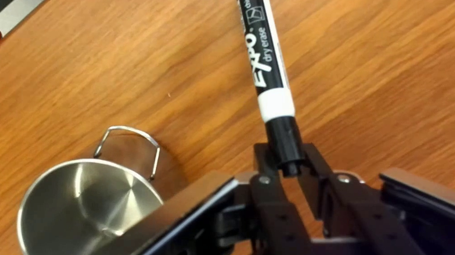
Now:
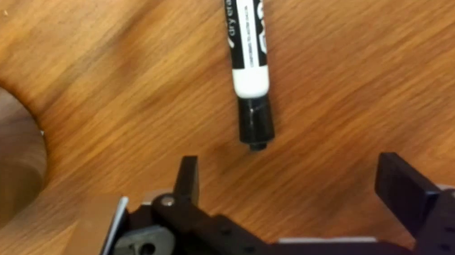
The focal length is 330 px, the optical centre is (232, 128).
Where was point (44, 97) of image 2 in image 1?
[187, 152]
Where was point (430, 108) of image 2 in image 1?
out of view
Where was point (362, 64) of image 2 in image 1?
[415, 133]
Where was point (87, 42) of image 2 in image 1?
[224, 115]
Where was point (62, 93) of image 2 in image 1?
[200, 150]
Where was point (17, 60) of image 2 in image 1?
[171, 126]
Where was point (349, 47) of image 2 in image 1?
[406, 122]
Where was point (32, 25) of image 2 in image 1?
[186, 104]
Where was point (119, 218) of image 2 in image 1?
on the gripper
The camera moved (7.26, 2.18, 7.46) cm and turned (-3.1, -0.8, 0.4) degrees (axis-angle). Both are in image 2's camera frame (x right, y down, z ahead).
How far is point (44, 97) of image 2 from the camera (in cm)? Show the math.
In image 1: (187, 152)
Lens distortion: small
With the camera's turn undone = (187, 152) rotated by (3.1, 0.8, -0.4) degrees = (192, 134)
Parallax in x = 192 - 44 = 148 px
Pixels from centre = 192 - 232 = -40 px
Depth = (focal length · move right - pixels from centre · move ahead) / parallax = (330 · 7.26 - (-40) · 7.46) / 148 = (2395.8 - (-298.4)) / 148 = 2694.2 / 148 = 18.2 cm
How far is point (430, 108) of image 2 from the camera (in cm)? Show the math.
In image 1: out of view, so can't triangulate
Depth ≈ 17.2 cm
